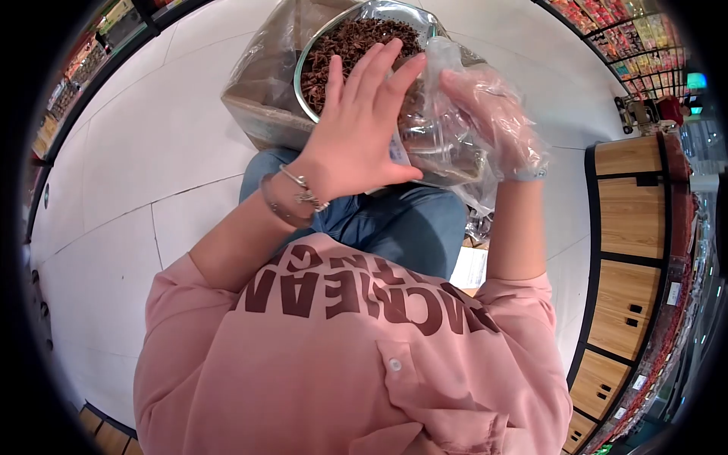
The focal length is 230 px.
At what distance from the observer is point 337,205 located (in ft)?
1.767

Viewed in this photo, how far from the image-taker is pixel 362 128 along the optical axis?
0.582 ft

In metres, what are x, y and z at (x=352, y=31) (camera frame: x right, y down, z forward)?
(-0.055, -0.398, 0.352)

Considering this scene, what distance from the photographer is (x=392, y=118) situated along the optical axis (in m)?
0.176

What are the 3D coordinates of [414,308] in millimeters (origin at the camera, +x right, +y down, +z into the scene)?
(35, 82, 221)

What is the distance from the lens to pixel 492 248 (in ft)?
0.924

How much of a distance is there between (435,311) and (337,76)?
0.245 m

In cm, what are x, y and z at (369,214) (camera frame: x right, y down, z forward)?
(-2.2, -2.6, 56.5)

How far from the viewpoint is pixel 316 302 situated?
0.597 ft

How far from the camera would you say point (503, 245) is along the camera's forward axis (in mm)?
258

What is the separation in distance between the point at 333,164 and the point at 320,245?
6.90 inches

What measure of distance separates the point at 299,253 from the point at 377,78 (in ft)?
0.705

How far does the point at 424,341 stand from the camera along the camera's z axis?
0.178 m

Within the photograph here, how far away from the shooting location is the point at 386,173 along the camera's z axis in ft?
0.702

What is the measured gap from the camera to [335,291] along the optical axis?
199mm
